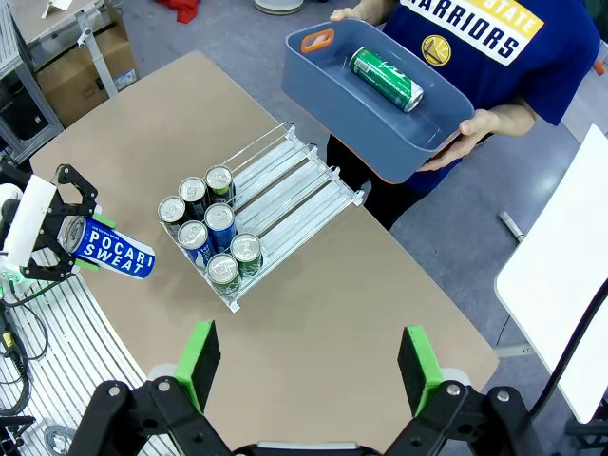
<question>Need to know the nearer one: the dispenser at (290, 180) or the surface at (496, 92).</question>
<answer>The surface at (496, 92)</answer>
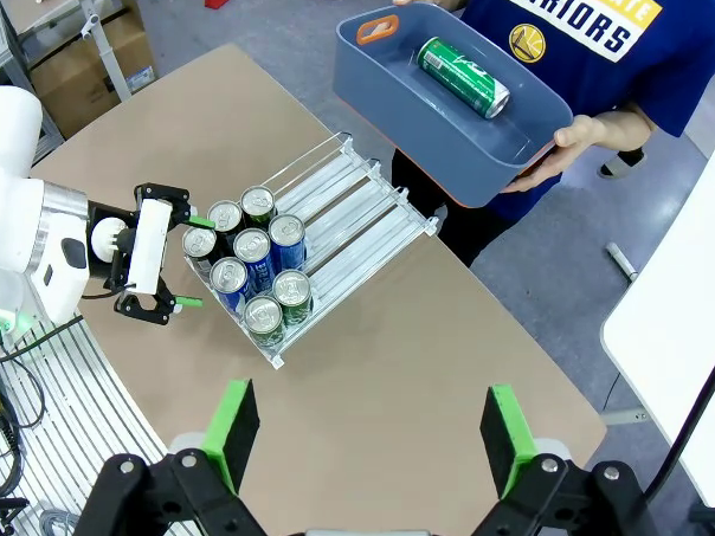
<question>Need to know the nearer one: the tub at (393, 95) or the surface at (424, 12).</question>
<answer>The tub at (393, 95)</answer>
